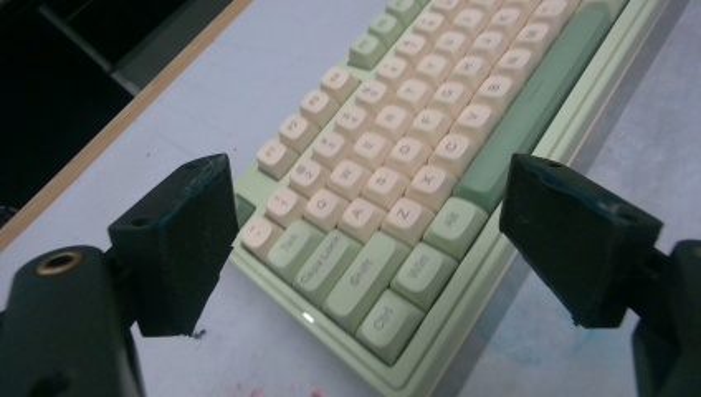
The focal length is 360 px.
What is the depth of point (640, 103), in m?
0.167
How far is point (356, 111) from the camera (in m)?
0.189
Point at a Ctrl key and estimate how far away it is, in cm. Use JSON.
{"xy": [392, 320], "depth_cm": 13.0}
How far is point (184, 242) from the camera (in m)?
0.076
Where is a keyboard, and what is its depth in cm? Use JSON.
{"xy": [470, 81], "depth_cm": 17.7}
